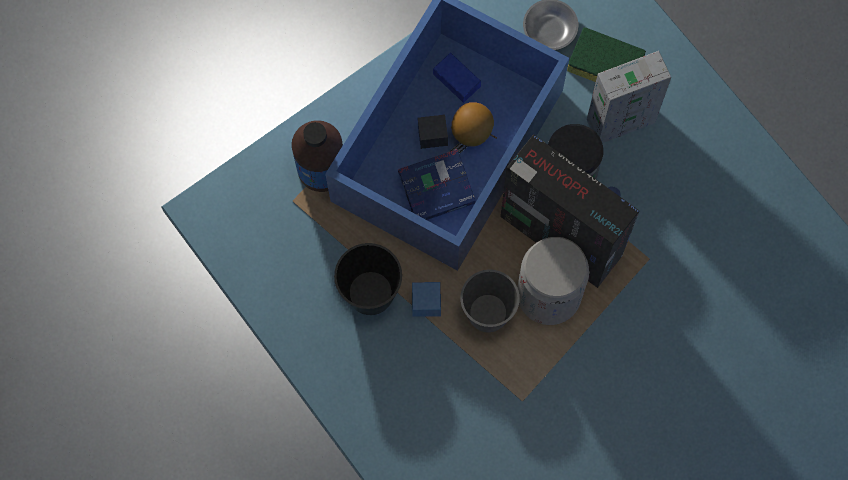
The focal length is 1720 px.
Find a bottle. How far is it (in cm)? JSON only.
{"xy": [315, 152], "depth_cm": 225.3}
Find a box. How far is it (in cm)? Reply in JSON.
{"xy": [437, 185], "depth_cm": 232.7}
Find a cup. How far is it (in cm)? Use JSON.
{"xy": [489, 299], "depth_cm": 231.8}
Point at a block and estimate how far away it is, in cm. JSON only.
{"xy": [432, 131], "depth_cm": 235.0}
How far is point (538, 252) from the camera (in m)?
2.193
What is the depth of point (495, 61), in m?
2.412
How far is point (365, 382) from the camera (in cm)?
229.4
